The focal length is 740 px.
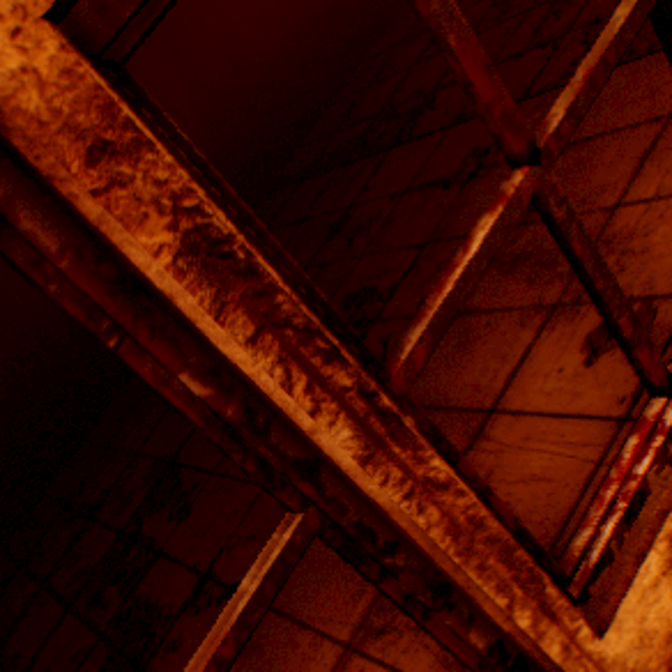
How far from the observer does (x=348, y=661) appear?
255cm

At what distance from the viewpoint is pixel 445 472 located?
1339mm

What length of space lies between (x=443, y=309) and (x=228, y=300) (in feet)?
1.69

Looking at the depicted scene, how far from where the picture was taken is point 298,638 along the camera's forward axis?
279 centimetres

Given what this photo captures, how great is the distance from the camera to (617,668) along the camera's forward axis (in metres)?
1.68

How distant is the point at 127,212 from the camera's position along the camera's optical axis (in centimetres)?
98

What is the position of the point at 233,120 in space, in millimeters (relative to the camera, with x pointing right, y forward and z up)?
(-1346, 9848, 2566)

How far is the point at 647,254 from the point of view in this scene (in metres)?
3.22

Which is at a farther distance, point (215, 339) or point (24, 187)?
point (215, 339)

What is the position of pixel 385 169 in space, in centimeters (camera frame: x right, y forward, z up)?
(30, 561, 109)

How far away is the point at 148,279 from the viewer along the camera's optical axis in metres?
1.02

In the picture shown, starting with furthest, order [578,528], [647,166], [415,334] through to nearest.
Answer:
[647,166] > [578,528] > [415,334]

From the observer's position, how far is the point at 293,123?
26.5ft

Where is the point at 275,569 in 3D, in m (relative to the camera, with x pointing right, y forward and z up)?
(-0.10, 1.20, -0.40)

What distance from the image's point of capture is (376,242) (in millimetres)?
4880

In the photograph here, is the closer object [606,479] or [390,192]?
[606,479]

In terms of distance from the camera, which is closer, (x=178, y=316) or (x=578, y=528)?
(x=178, y=316)

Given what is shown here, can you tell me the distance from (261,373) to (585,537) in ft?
3.34

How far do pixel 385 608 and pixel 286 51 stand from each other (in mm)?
9002

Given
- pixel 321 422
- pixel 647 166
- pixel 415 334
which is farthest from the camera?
pixel 647 166

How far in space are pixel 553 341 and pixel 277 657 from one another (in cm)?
169

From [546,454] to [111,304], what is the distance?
2.08 m

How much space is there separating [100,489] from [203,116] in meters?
5.91
